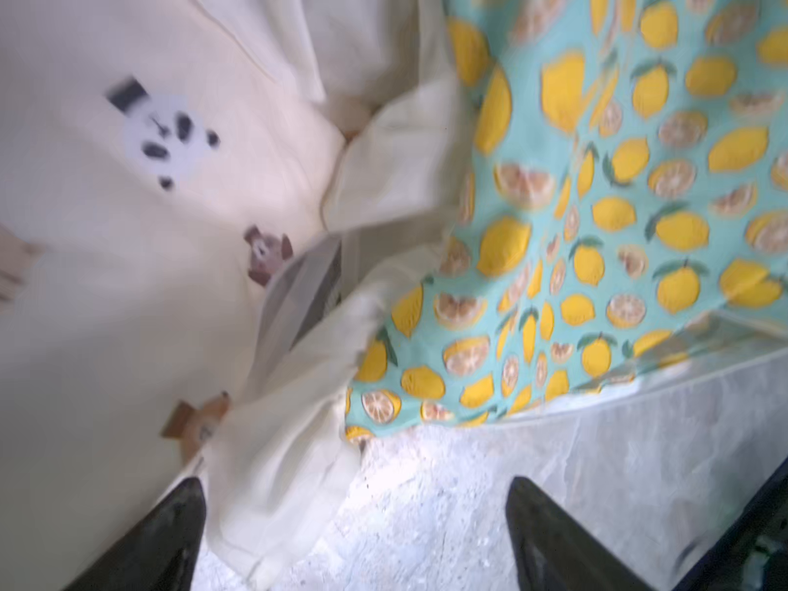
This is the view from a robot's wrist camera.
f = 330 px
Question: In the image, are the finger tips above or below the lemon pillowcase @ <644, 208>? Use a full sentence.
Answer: In the image, the finger tips are below the lemon pillowcase @ <644, 208>.

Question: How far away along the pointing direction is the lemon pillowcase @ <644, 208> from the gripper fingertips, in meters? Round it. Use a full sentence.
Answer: To be level with the lemon pillowcase @ <644, 208>, the gripper must still advance 0.11 m.

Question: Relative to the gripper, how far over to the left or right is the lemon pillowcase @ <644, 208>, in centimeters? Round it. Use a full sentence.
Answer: The lateral offset of the lemon pillowcase @ <644, 208> from the gripper fingertips is 15 cm to the right.

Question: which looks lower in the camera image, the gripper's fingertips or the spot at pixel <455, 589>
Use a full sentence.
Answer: The spot at pixel <455, 589> is lower in the camera image.

